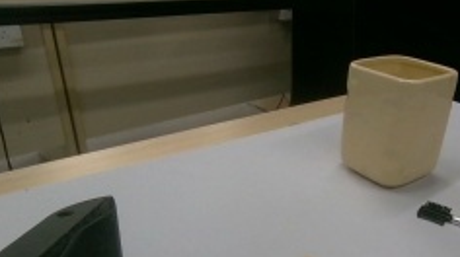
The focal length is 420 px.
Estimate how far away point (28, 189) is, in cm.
39.1
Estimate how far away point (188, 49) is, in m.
1.640
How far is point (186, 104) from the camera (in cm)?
173.1
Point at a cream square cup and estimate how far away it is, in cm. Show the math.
Pixel: (398, 117)
Edge pixels: (344, 110), (445, 132)
Span in the image = √((445 − 344)² + (132 − 110)²) = 103 px
Actual span ≈ 10.0 cm
Distance = focal length × actual span / span in the image = 420 × 10.0 / 103 = 40.8 cm
